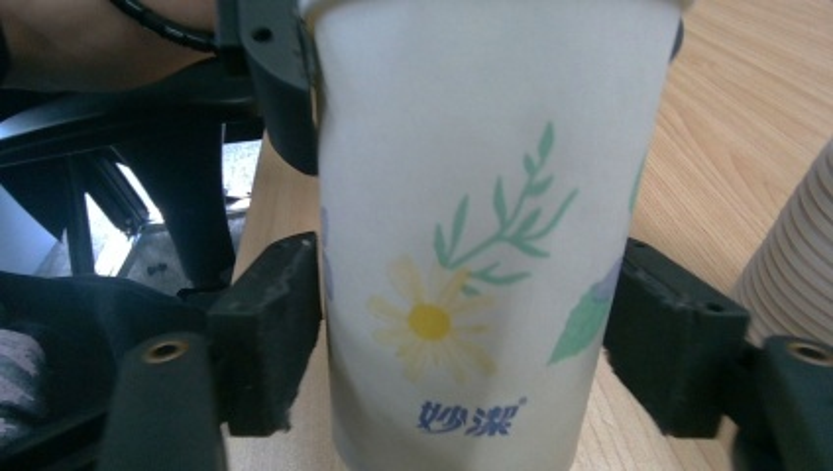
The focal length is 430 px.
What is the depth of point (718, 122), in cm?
31.4
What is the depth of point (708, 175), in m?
0.273
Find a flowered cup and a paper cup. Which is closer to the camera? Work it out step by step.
Flowered cup: pixel (494, 93), depth ≈ 5.5 cm
Paper cup: pixel (784, 281), depth ≈ 14.7 cm
Compare the depths: 5.5 < 14.7
Closer to the camera: flowered cup
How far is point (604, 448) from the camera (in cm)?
16.7
